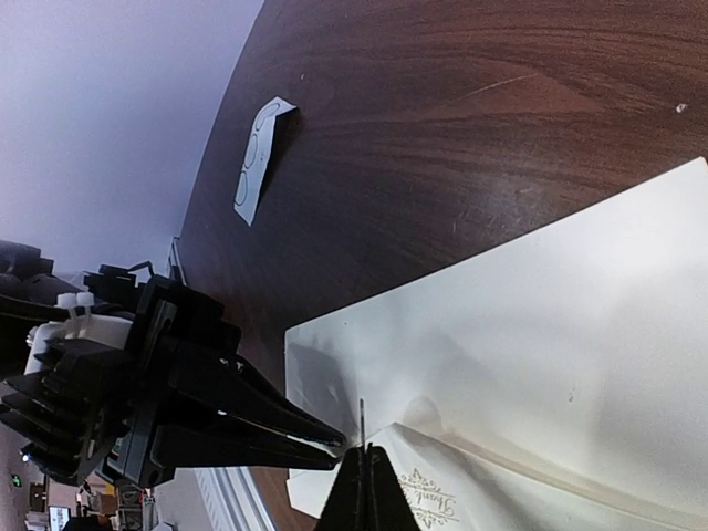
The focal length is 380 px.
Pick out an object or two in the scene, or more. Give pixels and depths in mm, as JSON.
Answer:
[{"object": "small white card", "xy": [260, 155], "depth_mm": 302}]

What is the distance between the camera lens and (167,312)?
5.97 inches

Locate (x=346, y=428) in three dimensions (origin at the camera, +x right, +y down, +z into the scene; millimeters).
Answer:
(-6, 77, 163)

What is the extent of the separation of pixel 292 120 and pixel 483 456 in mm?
268

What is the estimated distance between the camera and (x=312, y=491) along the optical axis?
6.80 inches

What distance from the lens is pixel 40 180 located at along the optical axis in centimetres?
49.3

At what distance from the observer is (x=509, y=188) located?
11.8 centimetres

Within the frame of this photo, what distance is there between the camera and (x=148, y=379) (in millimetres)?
135

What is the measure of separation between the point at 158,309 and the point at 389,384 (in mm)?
105

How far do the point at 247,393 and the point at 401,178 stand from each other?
0.113 metres

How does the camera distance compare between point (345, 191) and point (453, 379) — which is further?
point (345, 191)

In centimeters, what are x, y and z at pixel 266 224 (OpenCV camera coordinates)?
(-7.2, -3.0, 28.3)

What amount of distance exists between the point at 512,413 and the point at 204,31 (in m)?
0.704

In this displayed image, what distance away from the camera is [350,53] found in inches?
8.99

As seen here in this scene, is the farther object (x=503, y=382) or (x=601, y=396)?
(x=503, y=382)

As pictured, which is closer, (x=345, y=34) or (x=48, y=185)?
(x=345, y=34)

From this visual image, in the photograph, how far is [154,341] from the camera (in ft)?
0.471

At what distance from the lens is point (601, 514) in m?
0.070
